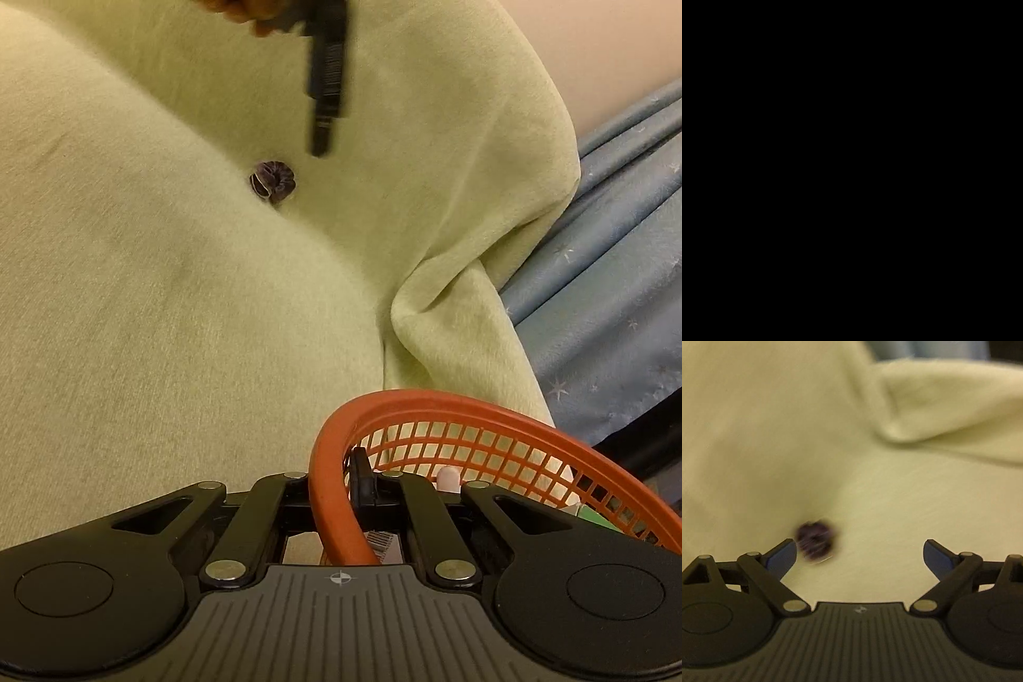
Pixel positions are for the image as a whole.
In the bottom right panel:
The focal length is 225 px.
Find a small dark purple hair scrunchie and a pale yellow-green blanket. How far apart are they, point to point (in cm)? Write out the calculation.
Small dark purple hair scrunchie: pixel (816, 541), depth ~ 28.8 cm
Pale yellow-green blanket: pixel (747, 433), depth ~ 21.5 cm
Offset in the image plane ~ 14.5 cm
Depth offset = 28.8 - 21.5 = 7.3 cm
Total distance = sqrt(offset in the image plane**2 + depth offset**2) = sqrt(14.5**2 + 7.3**2) = 16.2 cm
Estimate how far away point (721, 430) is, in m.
0.184
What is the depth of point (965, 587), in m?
0.070
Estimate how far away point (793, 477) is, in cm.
29.1
